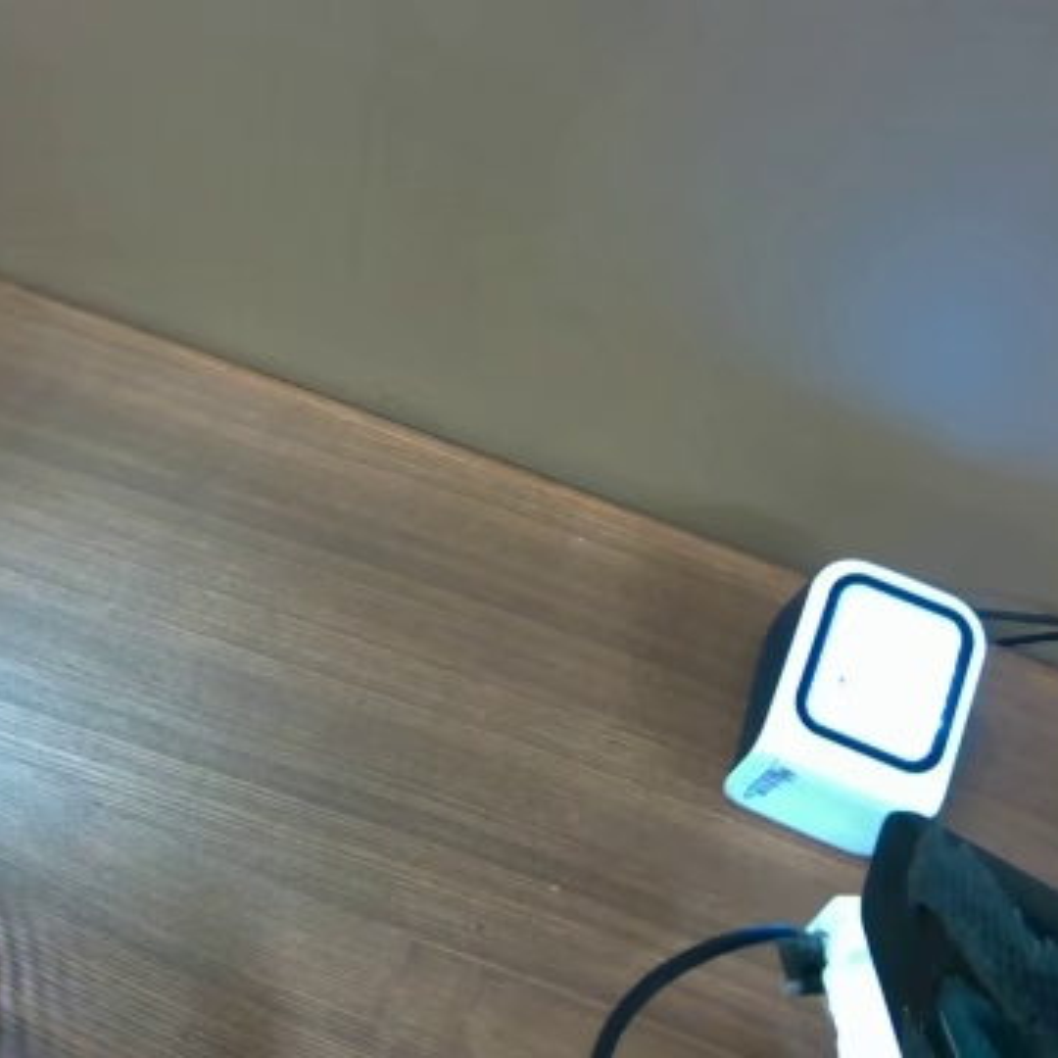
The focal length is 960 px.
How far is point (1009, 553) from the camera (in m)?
0.513
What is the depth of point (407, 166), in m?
0.463
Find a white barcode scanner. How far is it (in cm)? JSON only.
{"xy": [871, 662], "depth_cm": 46.4}
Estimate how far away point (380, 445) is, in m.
0.600
